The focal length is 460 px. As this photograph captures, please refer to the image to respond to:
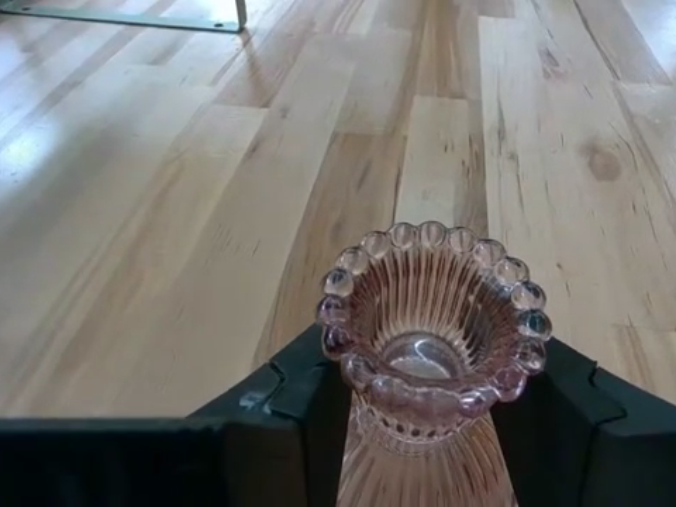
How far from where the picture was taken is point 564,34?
38.0 centimetres

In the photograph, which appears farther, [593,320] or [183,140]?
[183,140]

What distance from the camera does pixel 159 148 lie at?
0.28 metres

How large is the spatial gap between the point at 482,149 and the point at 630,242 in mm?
98

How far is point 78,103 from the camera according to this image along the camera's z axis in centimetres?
31.9

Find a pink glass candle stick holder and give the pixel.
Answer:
[434, 327]

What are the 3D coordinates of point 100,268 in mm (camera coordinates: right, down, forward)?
(-110, 7, 223)

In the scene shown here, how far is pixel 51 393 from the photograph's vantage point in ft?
0.60

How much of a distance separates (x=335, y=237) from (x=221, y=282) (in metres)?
0.06

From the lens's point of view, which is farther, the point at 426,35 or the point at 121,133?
the point at 426,35

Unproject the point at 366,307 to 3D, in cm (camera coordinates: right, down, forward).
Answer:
(0.6, 1.1, 9.2)

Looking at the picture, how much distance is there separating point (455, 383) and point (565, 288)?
15.4cm

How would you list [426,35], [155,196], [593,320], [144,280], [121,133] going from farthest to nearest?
[426,35]
[121,133]
[155,196]
[144,280]
[593,320]

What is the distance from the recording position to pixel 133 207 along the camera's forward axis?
9.79 inches

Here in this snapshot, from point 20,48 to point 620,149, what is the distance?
44.3 cm

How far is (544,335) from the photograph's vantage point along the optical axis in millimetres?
73

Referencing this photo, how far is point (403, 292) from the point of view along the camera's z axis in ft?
0.32

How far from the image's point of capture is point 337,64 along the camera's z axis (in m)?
0.35
